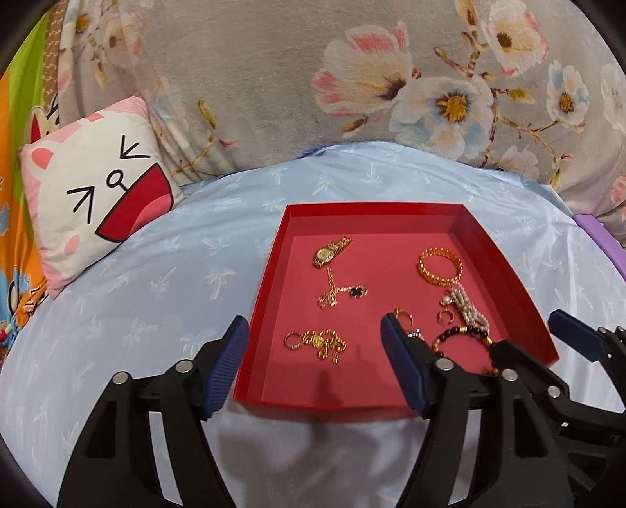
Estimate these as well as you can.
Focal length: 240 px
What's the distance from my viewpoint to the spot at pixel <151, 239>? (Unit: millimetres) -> 347mm.
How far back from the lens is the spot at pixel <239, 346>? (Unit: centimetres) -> 10.2cm.
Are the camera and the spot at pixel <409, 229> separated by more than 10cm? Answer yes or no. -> Yes.
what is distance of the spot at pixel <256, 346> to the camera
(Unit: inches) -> 6.6in.
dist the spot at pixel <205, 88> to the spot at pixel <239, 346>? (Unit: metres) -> 0.476m.
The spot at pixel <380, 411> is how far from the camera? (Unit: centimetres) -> 11.9cm.
